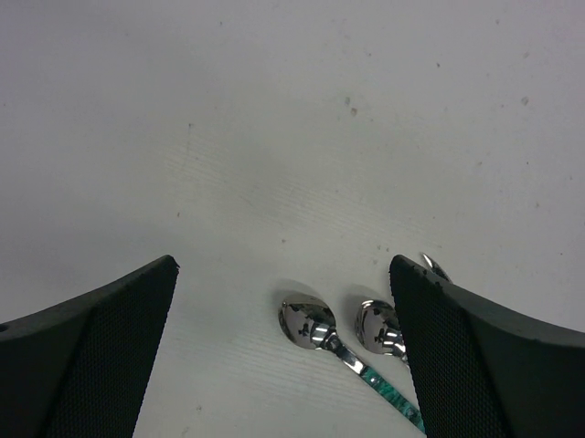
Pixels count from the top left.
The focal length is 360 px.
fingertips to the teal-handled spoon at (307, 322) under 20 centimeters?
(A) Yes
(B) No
A

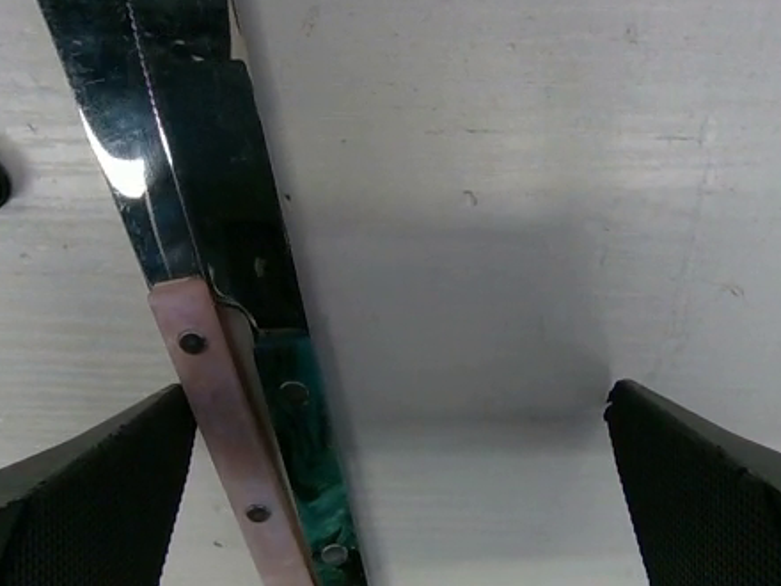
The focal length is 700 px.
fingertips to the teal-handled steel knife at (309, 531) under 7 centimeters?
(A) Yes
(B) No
A

